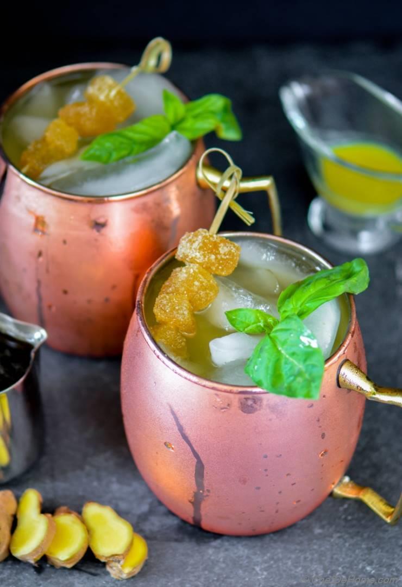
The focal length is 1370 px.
How much is the distance from the basil sprig at pixel (164, 125) to the ice cube at pixel (125, 171)? [metres] Return JSON.
=> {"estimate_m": 0.029}
How much is the distance from the hammered copper mug at pixel (246, 429) to the fresh ginger slice at pixel (31, 529)? [metres] Return JSON.
=> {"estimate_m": 0.104}
How much is the distance from the drink garnish at pixel (197, 270) to pixel (194, 259)? [metres] Return JSON.
=> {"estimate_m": 0.006}
